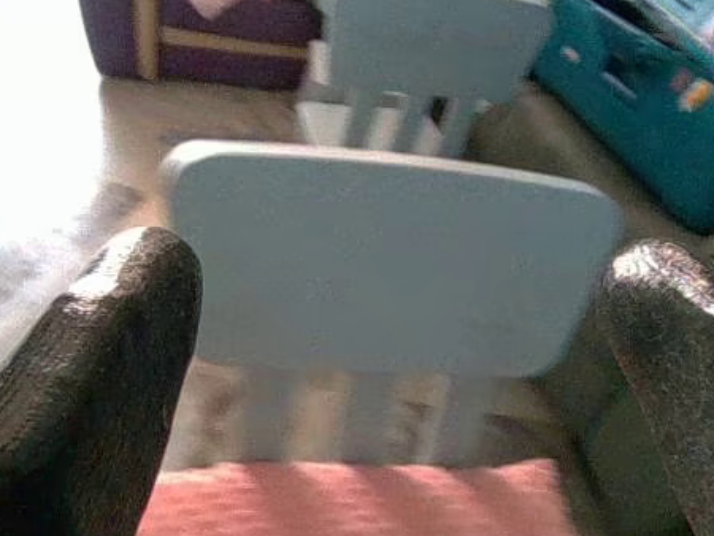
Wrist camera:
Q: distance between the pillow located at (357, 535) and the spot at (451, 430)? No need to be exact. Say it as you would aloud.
fourteen centimetres
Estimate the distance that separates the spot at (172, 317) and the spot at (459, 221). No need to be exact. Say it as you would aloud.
forty-four centimetres
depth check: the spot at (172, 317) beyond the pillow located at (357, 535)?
no
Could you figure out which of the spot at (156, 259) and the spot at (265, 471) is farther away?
the spot at (265, 471)
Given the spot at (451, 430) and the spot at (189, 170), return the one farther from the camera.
the spot at (451, 430)
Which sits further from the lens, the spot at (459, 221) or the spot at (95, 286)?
the spot at (459, 221)
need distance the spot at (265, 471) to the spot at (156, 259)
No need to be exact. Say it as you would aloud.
fifty-three centimetres
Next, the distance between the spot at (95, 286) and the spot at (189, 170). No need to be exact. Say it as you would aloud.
forty centimetres
